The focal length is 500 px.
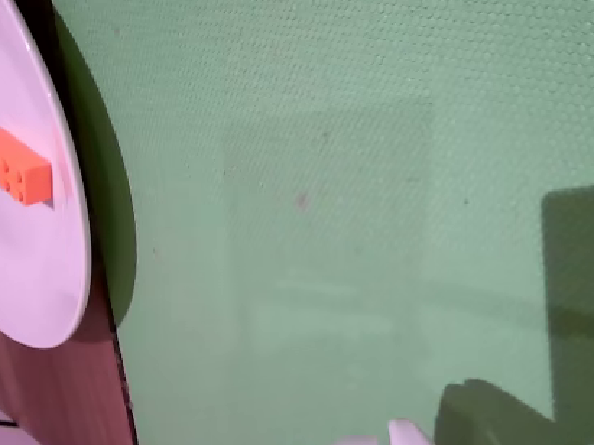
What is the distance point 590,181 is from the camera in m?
0.095

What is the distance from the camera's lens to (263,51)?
139mm

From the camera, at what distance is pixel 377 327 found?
139 mm

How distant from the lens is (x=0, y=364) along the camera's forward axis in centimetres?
37.6

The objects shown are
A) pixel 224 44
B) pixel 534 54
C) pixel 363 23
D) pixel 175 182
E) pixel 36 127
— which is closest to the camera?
pixel 534 54

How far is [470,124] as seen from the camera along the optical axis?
10.8cm

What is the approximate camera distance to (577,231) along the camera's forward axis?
0.325 ft

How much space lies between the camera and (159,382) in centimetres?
23.0

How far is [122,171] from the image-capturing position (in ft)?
0.650

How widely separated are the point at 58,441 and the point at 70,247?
0.699ft

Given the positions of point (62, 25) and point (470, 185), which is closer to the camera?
point (470, 185)

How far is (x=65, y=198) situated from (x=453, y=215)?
0.521 feet

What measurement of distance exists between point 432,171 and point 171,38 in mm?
93

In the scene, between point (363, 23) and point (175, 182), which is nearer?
point (363, 23)

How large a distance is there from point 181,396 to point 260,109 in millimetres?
140

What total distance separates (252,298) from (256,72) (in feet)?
0.240

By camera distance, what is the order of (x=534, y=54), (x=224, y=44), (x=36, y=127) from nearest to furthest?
(x=534, y=54) < (x=224, y=44) < (x=36, y=127)

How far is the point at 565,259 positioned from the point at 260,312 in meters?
0.099

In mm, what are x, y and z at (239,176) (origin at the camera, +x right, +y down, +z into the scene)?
(-18, -14, 158)

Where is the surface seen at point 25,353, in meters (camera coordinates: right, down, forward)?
(-0.176, 0.085, 0.331)

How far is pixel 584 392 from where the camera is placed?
0.348 ft

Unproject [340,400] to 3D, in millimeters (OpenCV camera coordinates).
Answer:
(14, 57, 157)

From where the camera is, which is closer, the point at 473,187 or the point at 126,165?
the point at 473,187
